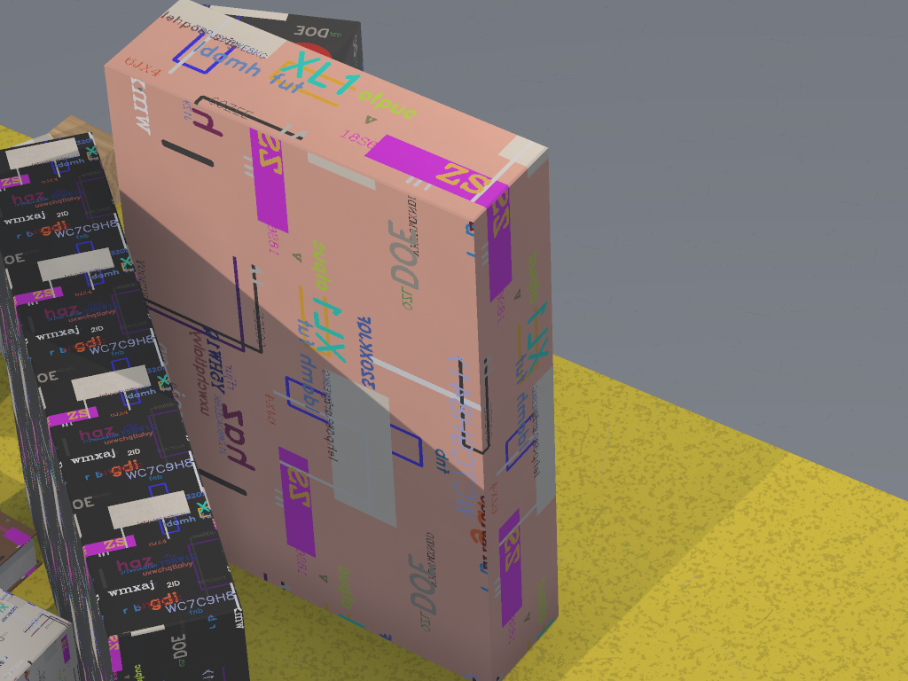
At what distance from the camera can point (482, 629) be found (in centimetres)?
173.9

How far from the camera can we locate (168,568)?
1.525 meters

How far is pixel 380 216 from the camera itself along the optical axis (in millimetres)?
1603

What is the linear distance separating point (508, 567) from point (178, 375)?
17.5cm

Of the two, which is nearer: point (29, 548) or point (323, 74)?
point (323, 74)

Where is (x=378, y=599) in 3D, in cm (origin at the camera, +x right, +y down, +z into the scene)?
(-3.5, 11.9, 177.4)

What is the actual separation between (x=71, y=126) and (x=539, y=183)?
47.0 cm

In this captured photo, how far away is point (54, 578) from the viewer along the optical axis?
1.774m

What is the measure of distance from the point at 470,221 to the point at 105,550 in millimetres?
199

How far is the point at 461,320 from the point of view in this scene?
1613mm

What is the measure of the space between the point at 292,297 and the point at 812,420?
4.659 ft

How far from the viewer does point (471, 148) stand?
1.602 metres

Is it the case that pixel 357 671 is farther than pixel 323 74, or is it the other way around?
pixel 357 671

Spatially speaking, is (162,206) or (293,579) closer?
(162,206)

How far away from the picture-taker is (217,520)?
5.948ft

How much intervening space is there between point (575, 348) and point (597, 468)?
125.0 cm

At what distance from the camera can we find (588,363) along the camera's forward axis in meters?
3.102

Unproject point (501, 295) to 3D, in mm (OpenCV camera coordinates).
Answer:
(20, -19, 1617)

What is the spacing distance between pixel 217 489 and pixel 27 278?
7.37 inches

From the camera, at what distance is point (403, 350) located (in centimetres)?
164.9

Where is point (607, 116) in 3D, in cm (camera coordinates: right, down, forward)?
(13.2, -19.3, 332.6)
